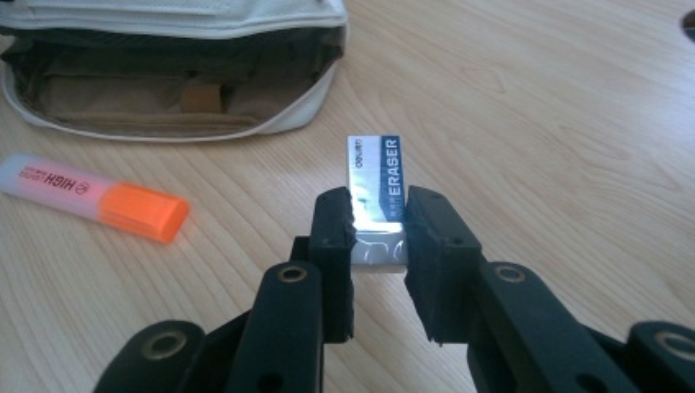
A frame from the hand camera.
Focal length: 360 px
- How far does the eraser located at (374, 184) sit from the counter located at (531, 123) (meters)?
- 0.152 meters
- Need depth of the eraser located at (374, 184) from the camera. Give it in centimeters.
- 9.3 centimeters
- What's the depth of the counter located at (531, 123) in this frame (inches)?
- 7.9 inches
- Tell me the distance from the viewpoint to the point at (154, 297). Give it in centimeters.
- 17.1 centimeters
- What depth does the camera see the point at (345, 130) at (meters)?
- 0.211 meters
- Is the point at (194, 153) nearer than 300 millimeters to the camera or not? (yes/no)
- yes
